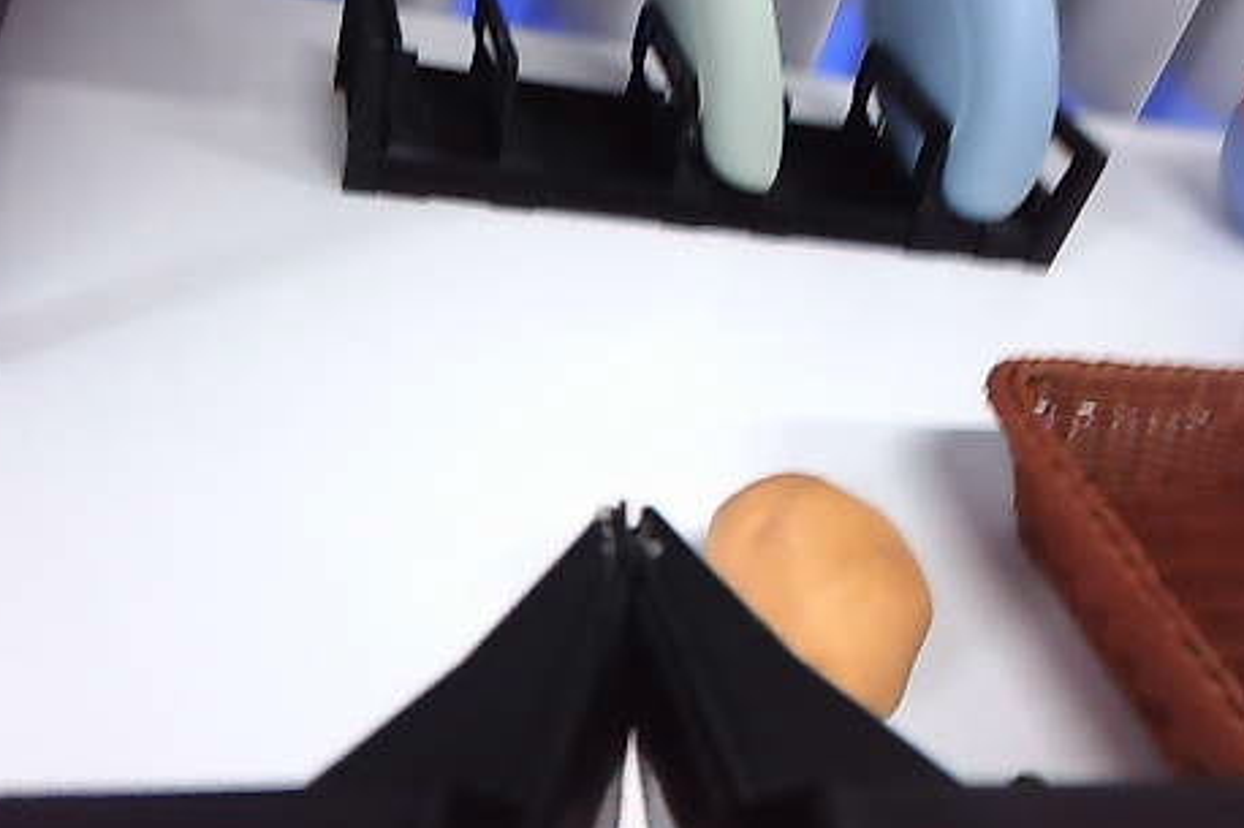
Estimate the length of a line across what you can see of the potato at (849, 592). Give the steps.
Actual size ≈ 7.3 cm
Edge pixels: (746, 489), (916, 659)
Size in the image = sqrt((916 - 746)^2 + (659 - 489)^2) = 240 px
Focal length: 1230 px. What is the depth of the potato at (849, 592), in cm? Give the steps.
Distance from the camera = focal length * actual size / size in the image = 1230 * 7.3 / 240 = 37.4 cm
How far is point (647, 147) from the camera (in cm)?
65.2
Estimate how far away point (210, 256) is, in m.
0.510
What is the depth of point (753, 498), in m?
0.396
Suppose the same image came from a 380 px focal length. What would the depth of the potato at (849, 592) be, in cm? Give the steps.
Distance from the camera = focal length * actual size / size in the image = 380 * 7.3 / 240 = 11.6 cm
